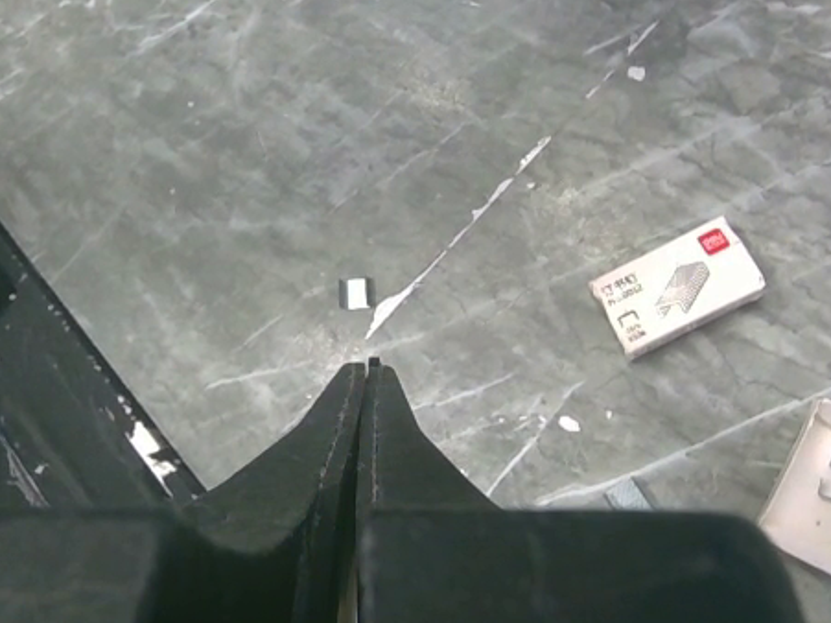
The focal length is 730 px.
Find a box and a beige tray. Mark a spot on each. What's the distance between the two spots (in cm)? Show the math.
Box: at (697, 277), depth ≈ 25.5 cm
Beige tray: at (819, 515), depth ≈ 24.6 cm
Gap in the image plane ≈ 9.0 cm
Depth gap = 25.5 - 24.6 = 0.9 cm
Straight-line distance = √(gap in the image plane² + depth gap²) = √(9.0² + 0.9²) = 9.0 cm
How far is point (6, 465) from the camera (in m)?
0.352
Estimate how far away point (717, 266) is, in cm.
25.3
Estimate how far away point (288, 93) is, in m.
0.341
